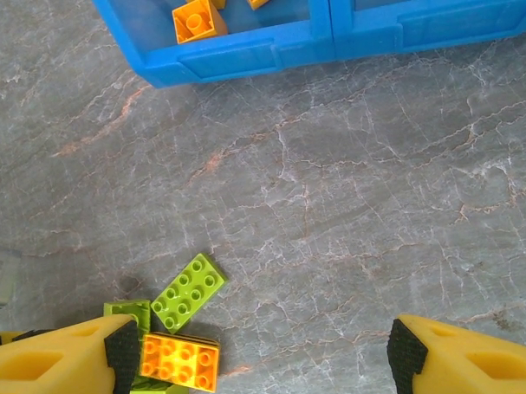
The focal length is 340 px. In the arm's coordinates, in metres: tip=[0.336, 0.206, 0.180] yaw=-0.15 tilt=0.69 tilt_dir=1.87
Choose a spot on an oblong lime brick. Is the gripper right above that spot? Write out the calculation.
Oblong lime brick: at (186, 290)
Going straight down, the gripper lands at: (337, 285)
Error right in the picture ≈ -0.118 m
Error up in the picture ≈ -0.007 m
Picture right, in the arm's axes = (cos(yaw), sin(yaw)) = (cos(-0.15), sin(-0.15)) = (0.989, -0.149)
Picture up, in the arm's axes = (-sin(yaw), cos(yaw)) = (0.149, 0.989)
Move = error right × picture right + error up × picture up = -0.118 × (0.989, -0.149) + (-0.007) × (0.149, 0.989) = (-0.118, 0.011) m
Goal = tip + move = (0.336, 0.206) + (-0.118, 0.011) = (0.218, 0.217) m
Length of the move = √((-0.118)² + 0.011²) = 0.119 m
Lined up (within 0.02 m)? 0.119 ≥ 0.02, so no
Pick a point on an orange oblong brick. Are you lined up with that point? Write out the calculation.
Orange oblong brick: at (180, 361)
Going straight down, the gripper lands at: (337, 285)
Error right in the picture ≈ -0.116 m
Error up in the picture ≈ -0.059 m
Picture right, in the arm's axes = (cos(yaw), sin(yaw)) = (cos(-0.15), sin(-0.15)) = (0.989, -0.149)
Picture up, in the arm's axes = (-sin(yaw), cos(yaw)) = (0.149, 0.989)
Move = error right × picture right + error up × picture up = -0.116 × (0.989, -0.149) + (-0.059) × (0.149, 0.989) = (-0.124, -0.041) m
Goal = tip + move = (0.336, 0.206) + (-0.124, -0.041) = (0.212, 0.165) m
Length of the move = √((-0.124)² + (-0.041)²) = 0.131 m
Lined up (within 0.02 m)? 0.131 ≥ 0.02, so no
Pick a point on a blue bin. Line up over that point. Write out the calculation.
Blue bin: at (241, 57)
Going straight down, the gripper lands at: (337, 285)
Error right in the picture ≈ -0.057 m
Error up in the picture ≈ 0.162 m
Picture right, in the arm's axes = (cos(yaw), sin(yaw)) = (cos(-0.15), sin(-0.15)) = (0.989, -0.149)
Picture up, in the arm's axes = (-sin(yaw), cos(yaw)) = (0.149, 0.989)
Move = error right × picture right + error up × picture up = -0.057 × (0.989, -0.149) + 0.162 × (0.149, 0.989) = (-0.032, 0.169) m
Goal = tip + move = (0.336, 0.206) + (-0.032, 0.169) = (0.304, 0.375) m
Length of the move = √((-0.032)² + 0.169²) = 0.172 m
Lined up before moving (within 0.02 m)? 0.172 ≥ 0.02, so no
